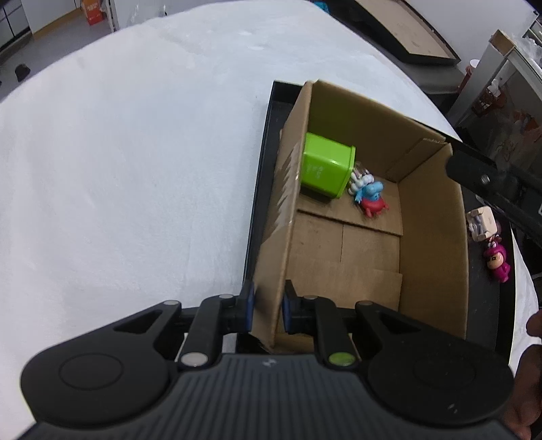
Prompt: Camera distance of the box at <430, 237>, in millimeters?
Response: 203 millimeters

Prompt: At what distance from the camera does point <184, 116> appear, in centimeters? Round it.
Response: 28 centimeters

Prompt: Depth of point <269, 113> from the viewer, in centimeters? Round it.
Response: 26 centimeters

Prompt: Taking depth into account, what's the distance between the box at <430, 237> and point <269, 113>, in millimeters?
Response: 211 millimeters

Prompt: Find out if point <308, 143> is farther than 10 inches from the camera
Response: nope

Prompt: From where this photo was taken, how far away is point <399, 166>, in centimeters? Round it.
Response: 24 centimeters

